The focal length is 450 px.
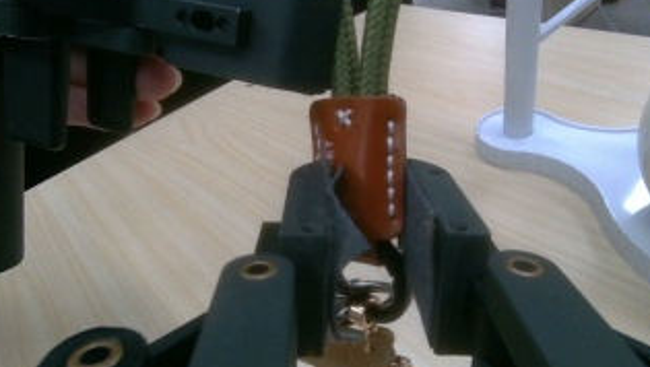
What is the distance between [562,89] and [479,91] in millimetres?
66

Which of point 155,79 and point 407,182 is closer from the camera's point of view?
point 407,182

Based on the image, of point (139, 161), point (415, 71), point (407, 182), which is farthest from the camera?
point (415, 71)

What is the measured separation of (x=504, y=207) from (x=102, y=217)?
0.985 feet

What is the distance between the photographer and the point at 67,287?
0.305 metres

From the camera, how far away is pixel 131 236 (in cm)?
33.3

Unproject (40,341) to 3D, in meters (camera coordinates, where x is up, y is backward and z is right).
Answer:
(-0.095, -0.273, -0.172)

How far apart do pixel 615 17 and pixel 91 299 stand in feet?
6.932

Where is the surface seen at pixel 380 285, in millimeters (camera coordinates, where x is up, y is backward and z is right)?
(-22, -98, 12)

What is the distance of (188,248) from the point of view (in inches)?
12.24

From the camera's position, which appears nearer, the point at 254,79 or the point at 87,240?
the point at 254,79

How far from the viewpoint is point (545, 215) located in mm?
271

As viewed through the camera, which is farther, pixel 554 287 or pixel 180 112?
pixel 180 112

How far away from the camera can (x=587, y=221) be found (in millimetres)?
261

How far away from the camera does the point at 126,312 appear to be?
0.278 meters

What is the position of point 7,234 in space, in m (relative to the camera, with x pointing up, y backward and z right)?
(-0.019, -0.170, -0.120)

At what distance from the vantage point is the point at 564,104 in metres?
0.356

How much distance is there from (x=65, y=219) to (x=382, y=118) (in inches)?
14.22

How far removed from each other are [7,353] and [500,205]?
31.5 centimetres

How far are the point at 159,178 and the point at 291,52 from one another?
318 mm

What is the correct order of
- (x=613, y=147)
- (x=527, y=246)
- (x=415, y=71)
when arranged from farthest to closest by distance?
(x=415, y=71) → (x=613, y=147) → (x=527, y=246)

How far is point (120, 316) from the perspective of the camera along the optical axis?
0.277 m

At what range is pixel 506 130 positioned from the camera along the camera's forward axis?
1.037 ft
